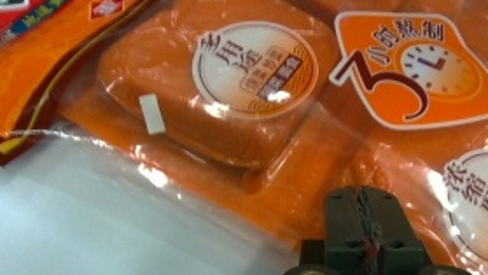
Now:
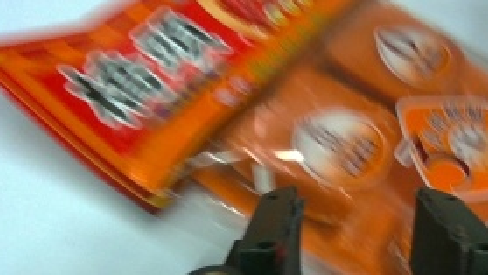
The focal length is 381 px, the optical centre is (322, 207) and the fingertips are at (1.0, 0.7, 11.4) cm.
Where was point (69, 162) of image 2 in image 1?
out of view
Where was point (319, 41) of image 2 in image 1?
out of view
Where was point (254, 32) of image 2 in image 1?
out of view
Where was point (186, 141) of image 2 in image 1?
[48, 65]
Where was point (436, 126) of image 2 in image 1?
[385, 44]
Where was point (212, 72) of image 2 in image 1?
out of view
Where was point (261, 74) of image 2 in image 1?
out of view
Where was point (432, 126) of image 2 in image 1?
[380, 44]
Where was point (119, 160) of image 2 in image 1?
out of view
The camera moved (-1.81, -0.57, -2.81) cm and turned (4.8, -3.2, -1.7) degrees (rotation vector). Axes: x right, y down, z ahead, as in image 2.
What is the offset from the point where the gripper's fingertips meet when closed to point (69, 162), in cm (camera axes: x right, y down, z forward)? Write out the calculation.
In image 1: out of view, so can't triangulate
Depth ≈ 14.5 cm
Right of the camera = (x − centre x) × depth ÷ focal length = (69 − 322) × 14.5 ÷ 381 = -9.6 cm
Down from the camera = (y − centre y) × depth ÷ focal length = (162 − 207) × 14.5 ÷ 381 = -1.7 cm
From the fingertips = (right, down, depth) − fingertips = (-9.6, -1.7, 14.5) − (1.0, 0.7, 11.4) = (-10.6, -2.4, 3.1) cm
If I closed now, would that point be between the fingertips? no
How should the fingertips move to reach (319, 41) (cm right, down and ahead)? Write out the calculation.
In image 1: out of view, so can't triangulate
Depth ≈ 17.3 cm
Right of the camera = (x − centre x) × depth ÷ focal length = (319 − 322) × 17.3 ÷ 381 = -0.1 cm
Down from the camera = (y − centre y) × depth ÷ focal length = (41 − 207) × 17.3 ÷ 381 = -7.5 cm
From the fingertips = (right, down, depth) − fingertips = (-0.1, -7.5, 17.3) − (1.0, 0.7, 11.4) = (-1.1, -8.2, 5.9) cm
If I closed now, would that point be between the fingertips? no
